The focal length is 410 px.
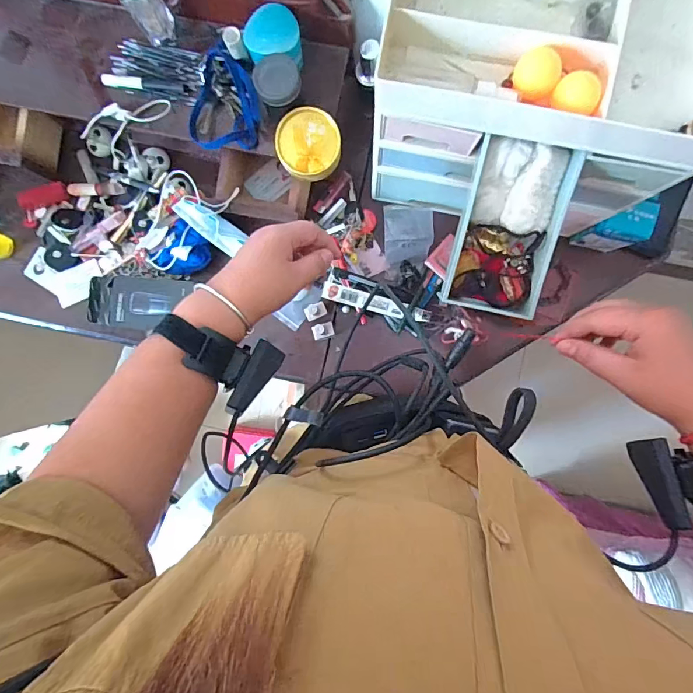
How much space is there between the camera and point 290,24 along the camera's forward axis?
50.4cm

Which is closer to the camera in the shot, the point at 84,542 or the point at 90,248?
the point at 84,542

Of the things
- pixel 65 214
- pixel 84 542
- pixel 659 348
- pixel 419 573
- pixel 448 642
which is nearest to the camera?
pixel 448 642

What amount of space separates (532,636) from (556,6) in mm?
493

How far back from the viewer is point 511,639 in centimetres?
15.2

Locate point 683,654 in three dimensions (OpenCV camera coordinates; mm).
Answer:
(134, 123, 164)

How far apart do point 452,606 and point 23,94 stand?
2.671ft

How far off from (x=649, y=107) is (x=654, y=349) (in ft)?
0.78

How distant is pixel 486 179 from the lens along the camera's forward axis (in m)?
0.42

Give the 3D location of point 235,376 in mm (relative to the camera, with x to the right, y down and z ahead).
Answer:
(-99, 27, 368)

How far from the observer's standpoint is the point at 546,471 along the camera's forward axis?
122.3cm

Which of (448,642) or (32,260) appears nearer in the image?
(448,642)

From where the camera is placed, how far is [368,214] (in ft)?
2.15

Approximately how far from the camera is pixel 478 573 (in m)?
0.17

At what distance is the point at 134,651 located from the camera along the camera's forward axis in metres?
0.15

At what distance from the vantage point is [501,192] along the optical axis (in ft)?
1.42

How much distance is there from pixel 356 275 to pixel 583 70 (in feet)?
1.18

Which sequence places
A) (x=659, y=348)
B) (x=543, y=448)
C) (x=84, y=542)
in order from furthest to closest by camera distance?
(x=543, y=448), (x=659, y=348), (x=84, y=542)

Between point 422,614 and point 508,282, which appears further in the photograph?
point 508,282

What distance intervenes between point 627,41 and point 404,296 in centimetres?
37.5

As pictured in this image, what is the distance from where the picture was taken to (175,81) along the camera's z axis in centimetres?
56.2

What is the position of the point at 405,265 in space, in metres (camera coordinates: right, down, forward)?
(0.092, -0.126, 0.644)

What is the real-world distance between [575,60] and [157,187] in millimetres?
570
